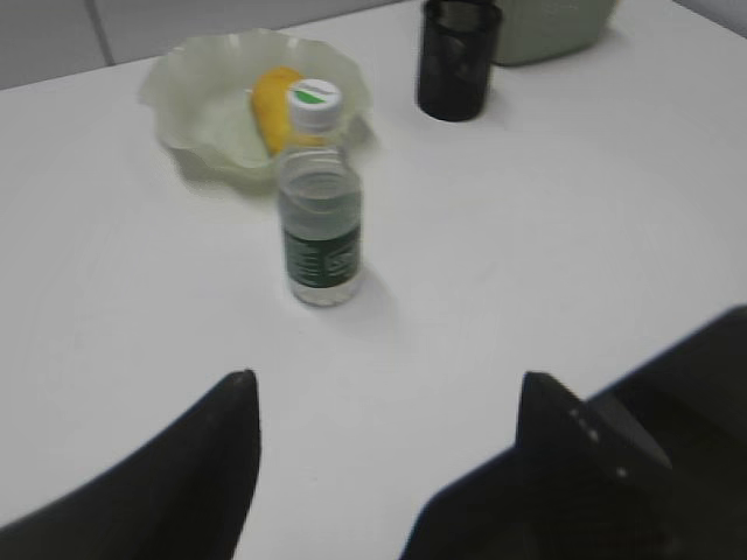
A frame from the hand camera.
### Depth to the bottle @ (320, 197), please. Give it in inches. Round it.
14

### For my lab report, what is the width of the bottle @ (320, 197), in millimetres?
52

